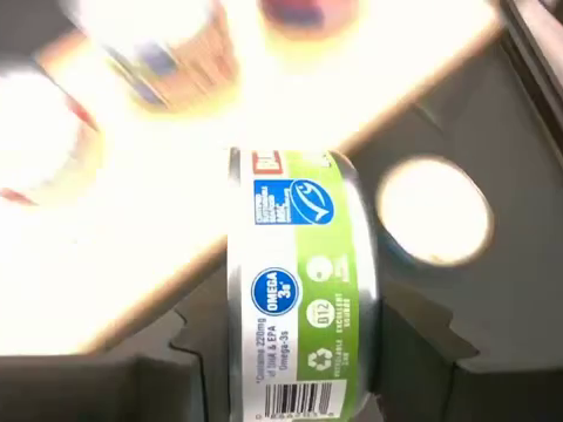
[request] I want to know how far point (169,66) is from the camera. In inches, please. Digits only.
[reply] 8.5
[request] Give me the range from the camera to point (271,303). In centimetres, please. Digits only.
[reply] 7.8
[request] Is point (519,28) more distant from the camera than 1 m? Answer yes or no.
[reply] no
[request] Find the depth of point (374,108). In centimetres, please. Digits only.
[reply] 23.9
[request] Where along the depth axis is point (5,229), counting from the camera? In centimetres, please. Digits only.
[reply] 23.2
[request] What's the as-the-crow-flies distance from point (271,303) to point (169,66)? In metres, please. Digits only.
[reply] 0.184
